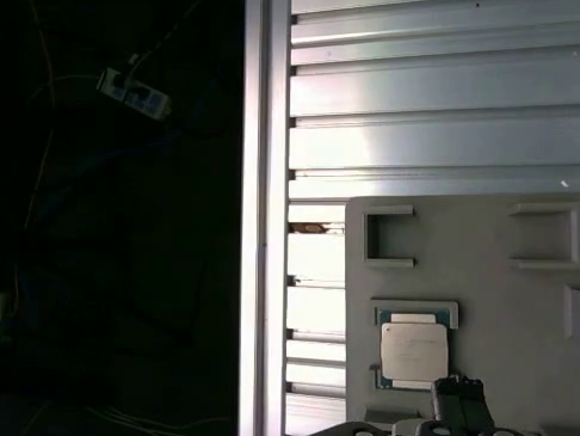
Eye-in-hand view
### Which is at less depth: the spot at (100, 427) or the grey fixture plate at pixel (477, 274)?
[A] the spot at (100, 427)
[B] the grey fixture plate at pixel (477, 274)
B

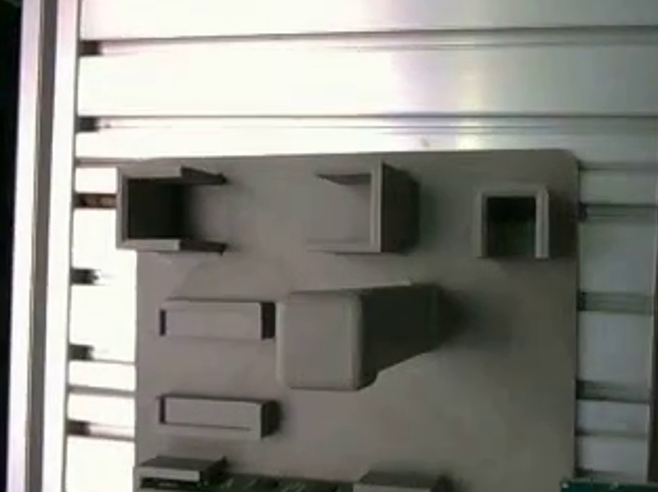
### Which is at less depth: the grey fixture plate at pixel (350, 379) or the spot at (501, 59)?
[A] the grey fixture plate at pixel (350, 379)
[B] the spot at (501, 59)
A

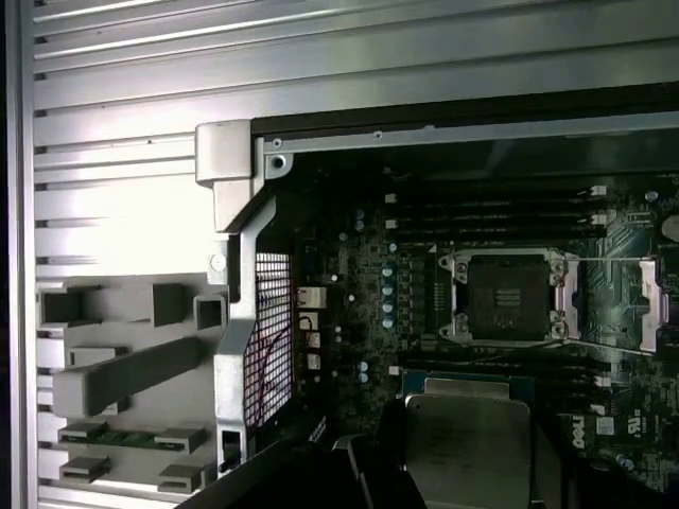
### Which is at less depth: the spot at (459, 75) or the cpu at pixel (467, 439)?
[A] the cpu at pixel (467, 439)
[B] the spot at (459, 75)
A

